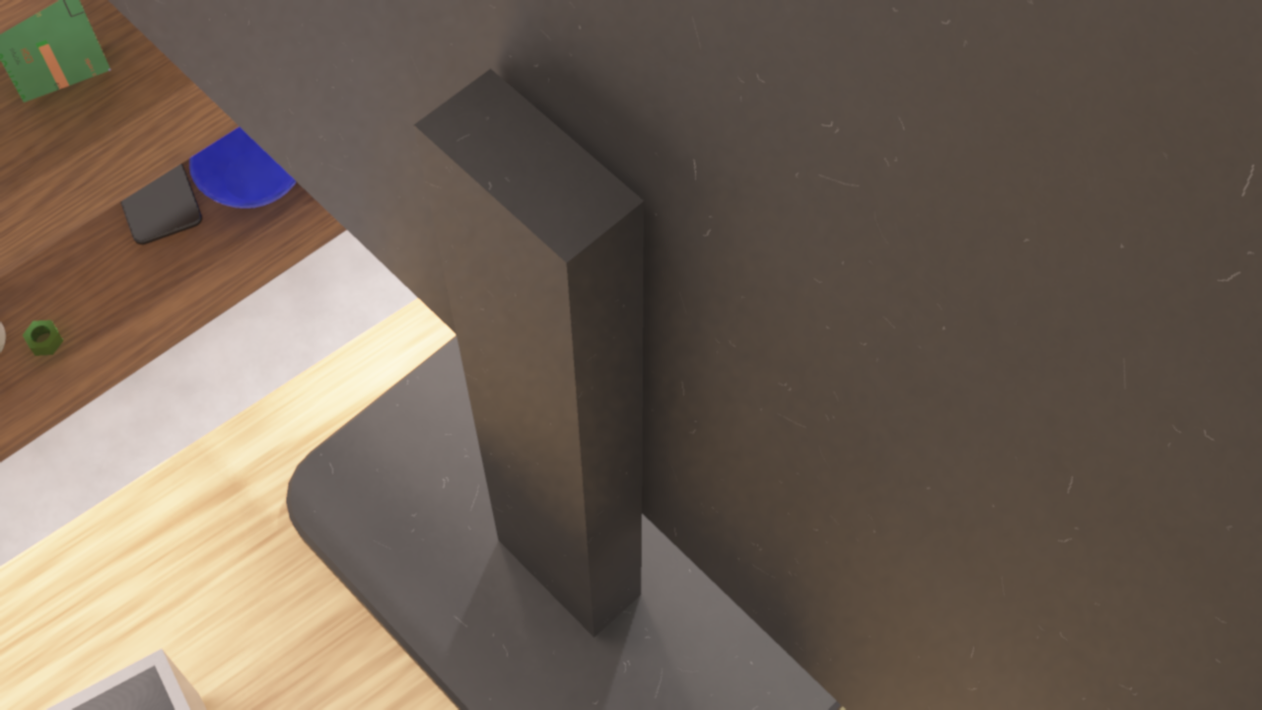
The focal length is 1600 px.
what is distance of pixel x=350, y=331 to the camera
167.8 cm.
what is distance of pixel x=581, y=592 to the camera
57.6 cm.
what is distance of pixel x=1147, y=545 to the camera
30.9 cm.
